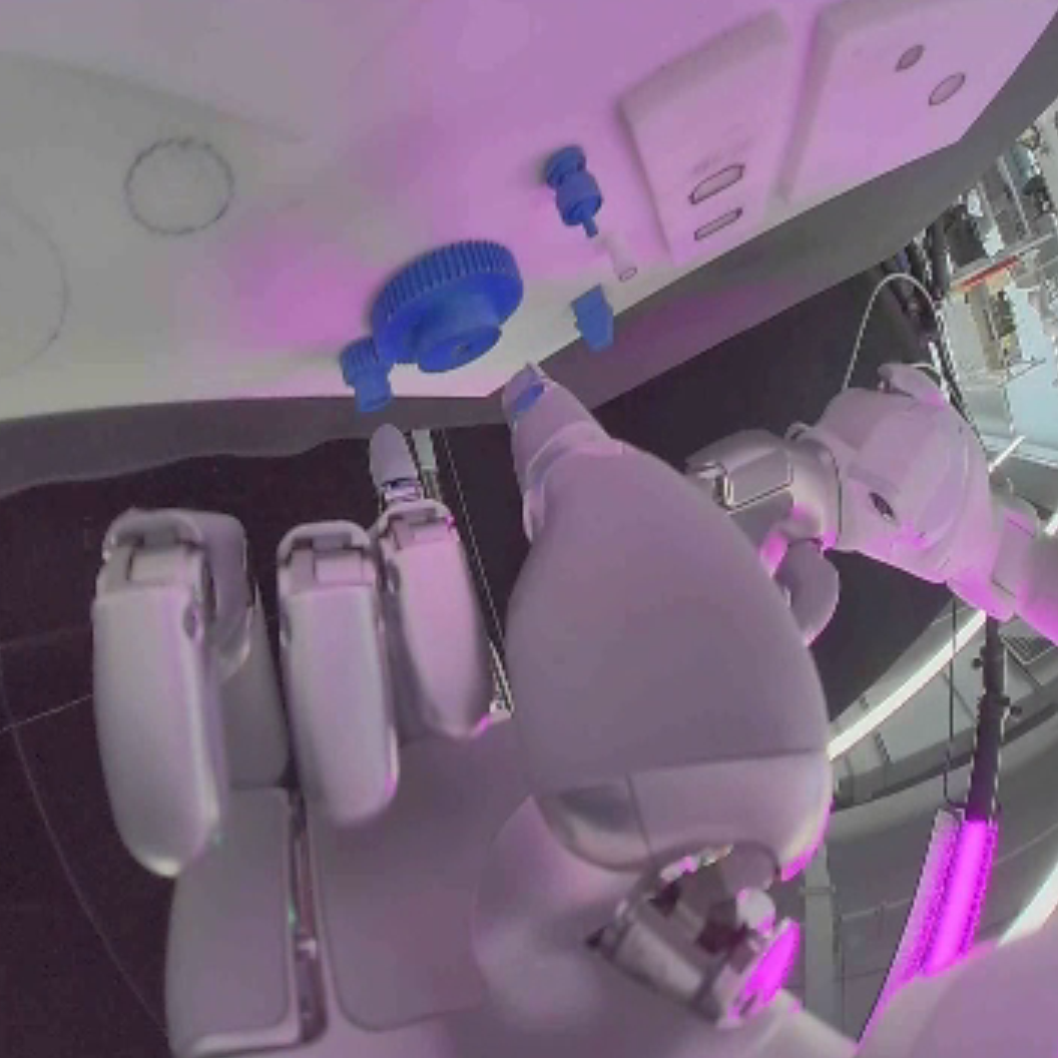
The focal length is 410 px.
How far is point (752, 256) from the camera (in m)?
0.253
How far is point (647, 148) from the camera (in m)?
0.106
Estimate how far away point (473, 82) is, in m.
0.073
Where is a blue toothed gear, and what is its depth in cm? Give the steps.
Pixel: (440, 311)
Edges: (377, 344), (519, 272)
Apparent size = √((519 − 377)² + (344 − 272)²) = 159 px
Physical size ≈ 5.7 cm
Depth = focal length × physical size ÷ apparent size = 410 × 5.7 ÷ 159 = 14.7 cm
